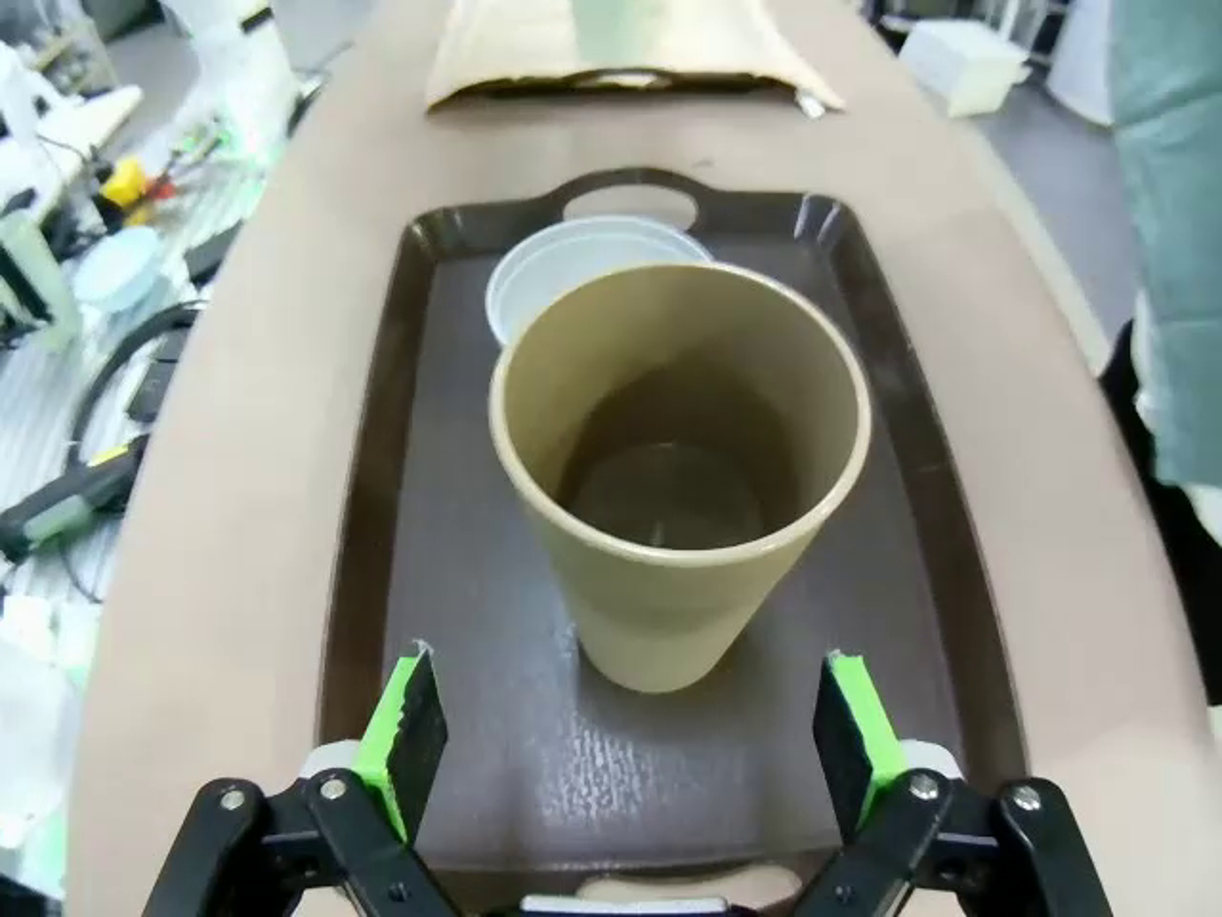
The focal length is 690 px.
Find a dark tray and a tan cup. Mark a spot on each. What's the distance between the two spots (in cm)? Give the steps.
Dark tray: pixel (575, 774), depth ~ 26.0 cm
Tan cup: pixel (680, 405), depth ~ 22.8 cm
Offset in the image plane ~ 14.8 cm
Depth offset = 26.0 - 22.8 = 3.2 cm
Total distance = sqrt(offset in the image plane**2 + depth offset**2) = sqrt(14.8**2 + 3.2**2) = 15.1 cm
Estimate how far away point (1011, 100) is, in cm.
226.7
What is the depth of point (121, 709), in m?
0.269
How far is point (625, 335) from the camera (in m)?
0.194
